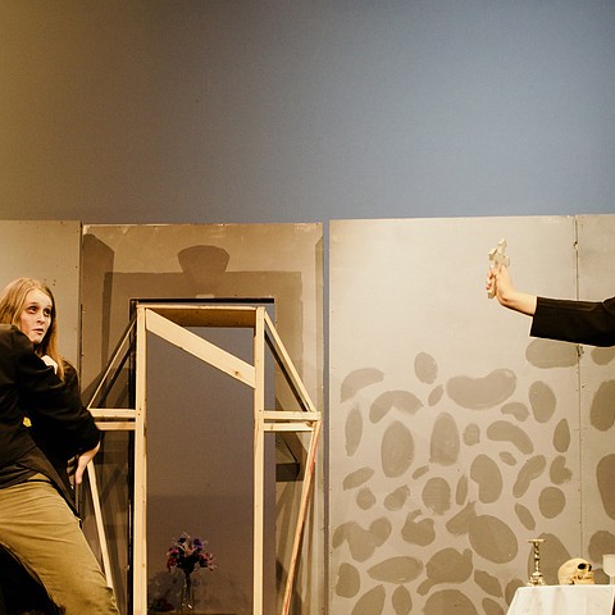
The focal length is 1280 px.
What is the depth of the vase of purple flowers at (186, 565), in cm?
569.5
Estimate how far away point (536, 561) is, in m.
5.23
